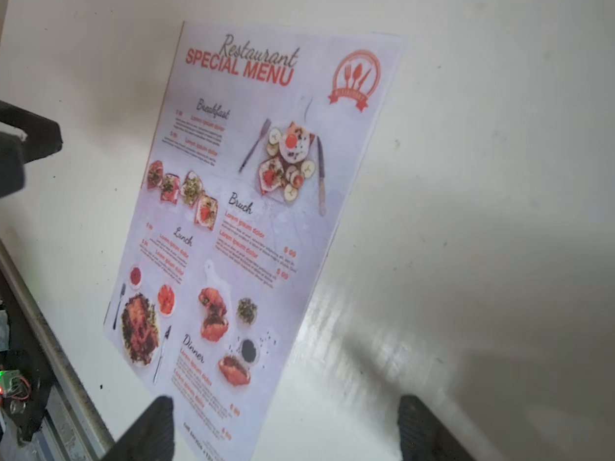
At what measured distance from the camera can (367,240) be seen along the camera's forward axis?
130 millimetres

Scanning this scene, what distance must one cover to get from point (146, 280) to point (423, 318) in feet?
0.541

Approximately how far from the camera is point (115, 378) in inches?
8.40

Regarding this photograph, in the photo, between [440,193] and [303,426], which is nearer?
[440,193]

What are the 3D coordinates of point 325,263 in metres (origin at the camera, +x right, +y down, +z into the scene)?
(0.007, 0.013, 0.139)

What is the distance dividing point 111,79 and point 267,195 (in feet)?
0.589

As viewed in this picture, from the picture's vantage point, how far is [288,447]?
0.143m

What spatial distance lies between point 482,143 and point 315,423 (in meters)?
0.117

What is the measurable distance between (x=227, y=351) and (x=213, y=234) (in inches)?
2.23

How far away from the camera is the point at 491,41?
0.365 ft

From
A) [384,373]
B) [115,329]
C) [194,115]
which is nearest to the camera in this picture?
[384,373]

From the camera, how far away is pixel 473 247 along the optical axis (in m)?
0.112

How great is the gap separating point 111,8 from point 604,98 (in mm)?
306

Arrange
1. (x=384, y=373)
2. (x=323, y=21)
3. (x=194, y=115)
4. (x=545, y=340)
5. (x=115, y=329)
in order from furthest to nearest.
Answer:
1. (x=115, y=329)
2. (x=194, y=115)
3. (x=323, y=21)
4. (x=384, y=373)
5. (x=545, y=340)

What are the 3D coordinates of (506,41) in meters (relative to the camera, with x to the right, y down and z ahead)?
(0.062, -0.056, 0.109)

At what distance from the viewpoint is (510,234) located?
0.107 metres

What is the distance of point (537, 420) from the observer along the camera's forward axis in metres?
0.102

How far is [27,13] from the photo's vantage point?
13.52 inches

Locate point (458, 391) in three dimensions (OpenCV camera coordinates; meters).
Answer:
(0.049, 0.049, 0.112)

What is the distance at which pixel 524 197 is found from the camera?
10.5cm

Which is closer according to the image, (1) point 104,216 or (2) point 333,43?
(2) point 333,43

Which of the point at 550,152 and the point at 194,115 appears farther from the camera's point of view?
the point at 194,115

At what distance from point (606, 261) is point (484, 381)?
0.046 m
